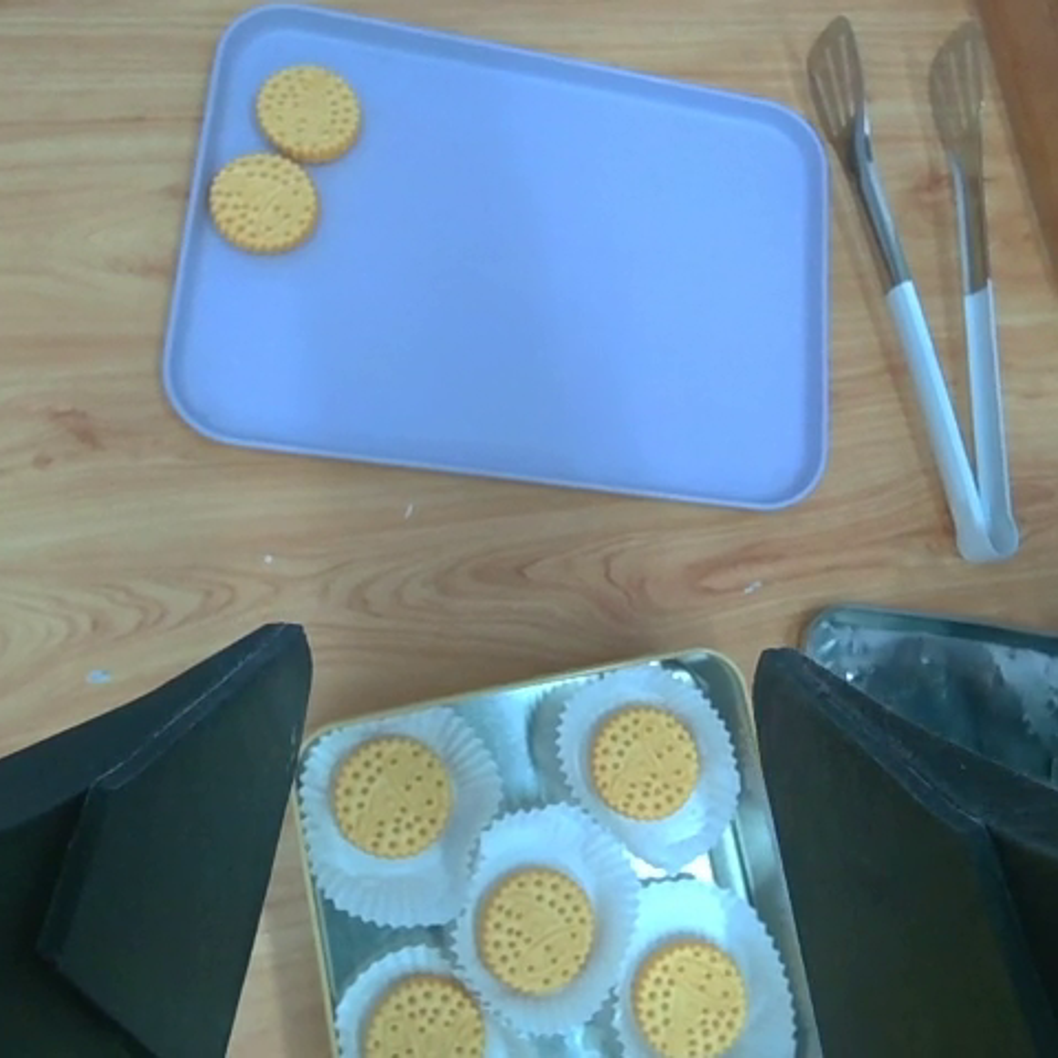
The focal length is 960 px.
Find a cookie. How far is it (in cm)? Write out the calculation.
Location: (305, 98)
Edge pixels: (256, 113), (360, 113)
Apparent size = 360 - 256 = 104 px
Real size ~ 4.8 cm
Distance = focal length * real size / apparent size = 960 * 4.8 / 104 = 44.3 cm
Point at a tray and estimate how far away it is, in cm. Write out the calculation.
Location: (538, 318)
Edge pixels: (189, 216), (825, 295)
Apparent size = sqrt((825 - 189)**2 + (295 - 216)**2) = 641 px
Real size ~ 31.2 cm
Distance = focal length * real size / apparent size = 960 * 31.2 / 641 = 46.7 cm
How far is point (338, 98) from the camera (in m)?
0.450
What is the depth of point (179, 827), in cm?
9.7
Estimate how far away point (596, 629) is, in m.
0.433
